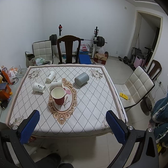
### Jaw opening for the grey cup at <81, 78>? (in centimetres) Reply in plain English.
Roughly 8.1 cm.

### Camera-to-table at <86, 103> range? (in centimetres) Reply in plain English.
About 55.9 cm.

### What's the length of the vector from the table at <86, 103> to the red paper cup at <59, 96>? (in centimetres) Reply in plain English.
They're about 20.8 cm apart.

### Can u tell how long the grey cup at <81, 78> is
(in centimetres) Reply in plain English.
It's about 12.8 cm long.

